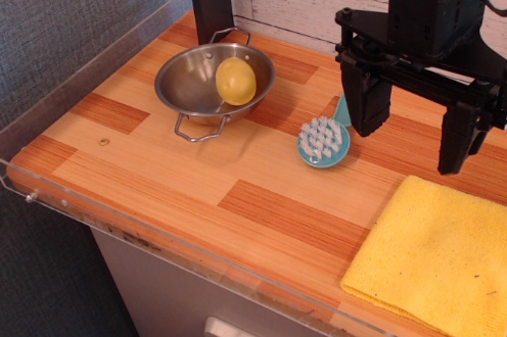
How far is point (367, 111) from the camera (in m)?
0.341
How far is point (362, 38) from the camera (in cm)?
32.7
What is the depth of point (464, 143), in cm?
29.9
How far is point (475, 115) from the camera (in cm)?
28.8
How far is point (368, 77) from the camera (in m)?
0.323
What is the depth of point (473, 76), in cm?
28.2
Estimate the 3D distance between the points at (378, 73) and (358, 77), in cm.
1.1
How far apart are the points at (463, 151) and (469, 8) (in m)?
0.068
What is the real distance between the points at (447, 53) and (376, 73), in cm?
4.5
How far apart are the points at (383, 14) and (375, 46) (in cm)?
1.7
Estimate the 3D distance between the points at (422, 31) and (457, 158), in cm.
6.7
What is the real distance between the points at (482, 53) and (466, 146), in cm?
4.5
